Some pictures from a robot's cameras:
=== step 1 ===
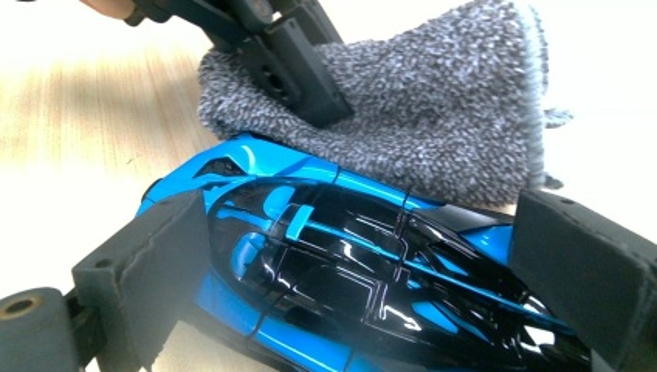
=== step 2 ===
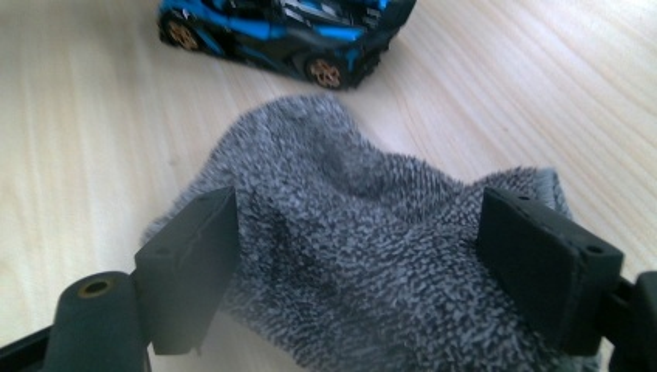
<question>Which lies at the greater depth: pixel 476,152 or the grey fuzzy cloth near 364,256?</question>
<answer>Pixel 476,152</answer>
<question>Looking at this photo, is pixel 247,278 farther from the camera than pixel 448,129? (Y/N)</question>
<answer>N</answer>
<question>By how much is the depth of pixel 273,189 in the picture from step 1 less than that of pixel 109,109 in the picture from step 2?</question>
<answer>2.8 inches</answer>
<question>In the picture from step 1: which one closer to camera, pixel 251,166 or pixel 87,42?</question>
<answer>Pixel 251,166</answer>
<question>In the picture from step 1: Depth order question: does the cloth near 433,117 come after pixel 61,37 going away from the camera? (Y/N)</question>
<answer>N</answer>
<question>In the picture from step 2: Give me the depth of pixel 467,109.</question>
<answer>6.6 inches</answer>
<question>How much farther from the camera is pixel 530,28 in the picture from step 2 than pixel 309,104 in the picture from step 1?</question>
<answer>3.0 inches</answer>
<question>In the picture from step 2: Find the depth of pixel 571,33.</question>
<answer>7.4 inches</answer>
